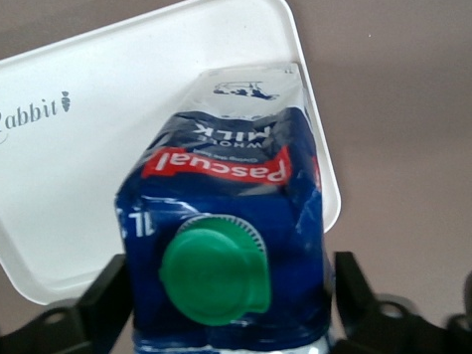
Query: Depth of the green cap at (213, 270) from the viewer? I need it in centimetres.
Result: 11.9 centimetres.
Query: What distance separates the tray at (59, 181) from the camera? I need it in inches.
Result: 12.8 inches.
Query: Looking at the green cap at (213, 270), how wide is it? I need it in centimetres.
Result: 3.5 centimetres.
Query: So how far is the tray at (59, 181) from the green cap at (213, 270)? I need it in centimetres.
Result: 25.9 centimetres.
